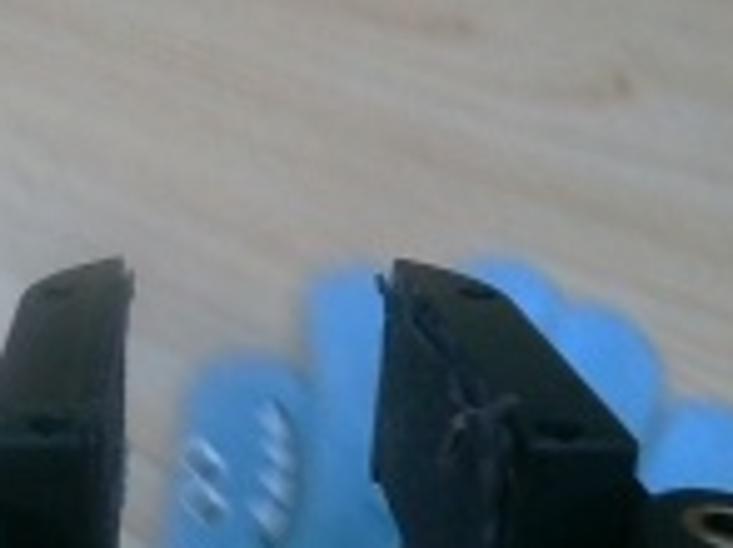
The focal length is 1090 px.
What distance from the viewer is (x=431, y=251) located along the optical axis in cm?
19.9

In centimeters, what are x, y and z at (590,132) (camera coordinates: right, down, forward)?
(4.1, -2.7, 22.1)

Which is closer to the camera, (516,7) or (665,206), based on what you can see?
(665,206)

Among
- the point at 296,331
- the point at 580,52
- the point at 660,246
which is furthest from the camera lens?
the point at 580,52

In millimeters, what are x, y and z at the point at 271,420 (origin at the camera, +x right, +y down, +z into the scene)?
(-15, 23, 168)

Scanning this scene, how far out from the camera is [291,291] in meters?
0.19

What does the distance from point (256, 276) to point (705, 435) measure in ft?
0.25

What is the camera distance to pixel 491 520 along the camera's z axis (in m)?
0.08

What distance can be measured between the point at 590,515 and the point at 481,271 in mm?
124

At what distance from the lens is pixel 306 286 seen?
7.53 inches

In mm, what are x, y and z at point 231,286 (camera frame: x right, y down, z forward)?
(-24, 2, 188)

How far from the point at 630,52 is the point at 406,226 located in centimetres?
6.6

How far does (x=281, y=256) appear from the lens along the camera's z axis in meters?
0.19

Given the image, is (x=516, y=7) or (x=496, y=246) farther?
(x=516, y=7)

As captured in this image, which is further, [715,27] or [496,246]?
[715,27]

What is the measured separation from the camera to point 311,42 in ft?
0.73

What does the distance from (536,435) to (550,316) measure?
0.370ft

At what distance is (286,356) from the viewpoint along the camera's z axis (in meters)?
0.18

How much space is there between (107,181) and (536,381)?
0.13 metres

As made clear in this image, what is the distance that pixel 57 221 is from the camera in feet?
0.62

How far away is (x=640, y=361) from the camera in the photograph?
0.607ft

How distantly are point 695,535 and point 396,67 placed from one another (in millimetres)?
159

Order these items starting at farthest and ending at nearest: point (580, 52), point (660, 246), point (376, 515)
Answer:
point (580, 52), point (660, 246), point (376, 515)
